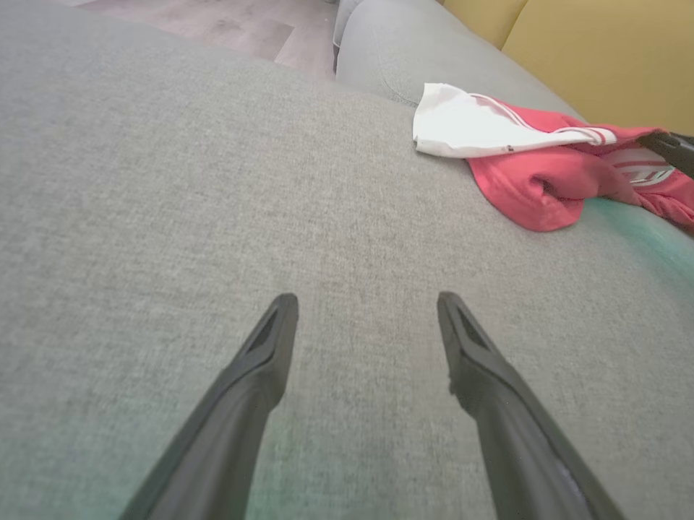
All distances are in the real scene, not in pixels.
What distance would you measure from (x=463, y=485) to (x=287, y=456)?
0.056 meters

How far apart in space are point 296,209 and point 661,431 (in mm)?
190

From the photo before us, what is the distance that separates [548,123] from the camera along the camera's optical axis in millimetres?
283

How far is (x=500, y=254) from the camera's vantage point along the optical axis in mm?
188

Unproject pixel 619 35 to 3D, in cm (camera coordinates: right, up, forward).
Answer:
(67.7, 56.4, 83.7)

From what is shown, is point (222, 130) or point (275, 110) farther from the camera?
point (275, 110)

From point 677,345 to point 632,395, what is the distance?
6.5 cm

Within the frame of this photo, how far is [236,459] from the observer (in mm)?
62

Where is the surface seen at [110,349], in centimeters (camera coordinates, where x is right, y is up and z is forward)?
(-6.9, -2.6, 10.4)

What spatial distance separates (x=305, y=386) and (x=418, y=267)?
78 millimetres

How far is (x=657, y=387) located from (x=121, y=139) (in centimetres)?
28.0

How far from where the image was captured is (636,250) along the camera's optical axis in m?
0.243

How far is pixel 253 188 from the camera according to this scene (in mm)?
169

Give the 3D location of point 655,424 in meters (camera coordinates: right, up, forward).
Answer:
(0.134, -0.072, 0.140)

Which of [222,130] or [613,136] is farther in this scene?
[613,136]

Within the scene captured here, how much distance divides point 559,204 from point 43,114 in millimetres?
289

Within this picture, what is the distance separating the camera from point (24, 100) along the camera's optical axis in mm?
174

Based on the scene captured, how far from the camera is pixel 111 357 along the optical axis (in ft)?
0.338

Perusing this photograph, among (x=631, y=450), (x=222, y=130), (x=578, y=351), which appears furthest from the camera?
(x=222, y=130)

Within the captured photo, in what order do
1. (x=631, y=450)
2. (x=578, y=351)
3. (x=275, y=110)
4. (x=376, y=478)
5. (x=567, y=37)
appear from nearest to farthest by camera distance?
(x=376, y=478), (x=631, y=450), (x=578, y=351), (x=275, y=110), (x=567, y=37)

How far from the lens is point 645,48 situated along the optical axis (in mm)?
753

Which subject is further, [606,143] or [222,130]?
[606,143]

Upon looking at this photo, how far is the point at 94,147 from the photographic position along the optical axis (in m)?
0.161
